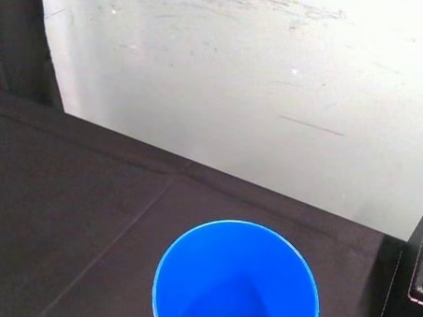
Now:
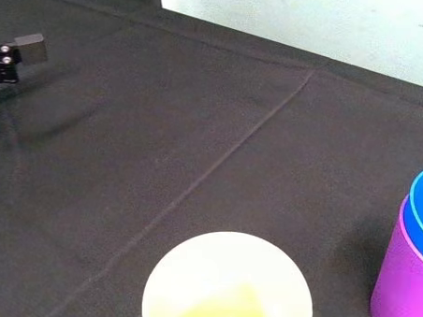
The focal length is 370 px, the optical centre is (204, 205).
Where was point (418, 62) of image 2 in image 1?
[285, 143]
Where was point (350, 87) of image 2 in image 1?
[203, 191]
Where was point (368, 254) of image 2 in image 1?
out of view
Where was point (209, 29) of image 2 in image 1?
[91, 131]
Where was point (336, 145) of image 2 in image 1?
hidden
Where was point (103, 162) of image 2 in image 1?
out of view
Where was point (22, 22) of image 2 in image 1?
out of view
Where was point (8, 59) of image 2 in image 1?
out of view
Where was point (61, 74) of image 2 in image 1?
out of view
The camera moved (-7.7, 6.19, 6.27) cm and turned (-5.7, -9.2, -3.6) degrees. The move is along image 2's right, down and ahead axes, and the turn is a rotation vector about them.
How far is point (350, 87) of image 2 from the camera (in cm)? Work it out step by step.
In image 1: (203, 191)
Lens distortion: small
Corrected for the turn = (203, 191) rotated by (5.7, 9.2, 3.6) degrees = (265, 155)
Shift in x = 265 - 350 = -85 px
Pixels from centre = 265 - 204 = 61 px
Depth = (focal length · move right - pixels from centre · move ahead) / shift = (370 · (-7.7) - 61 · 6.27) / (-85) = (-2849 - 382.47) / (-85) = -3231.47 / (-85) = 38.0 cm
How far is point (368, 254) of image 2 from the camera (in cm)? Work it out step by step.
In image 1: out of view, so can't triangulate
Estimated depth ≈ 24.6 cm
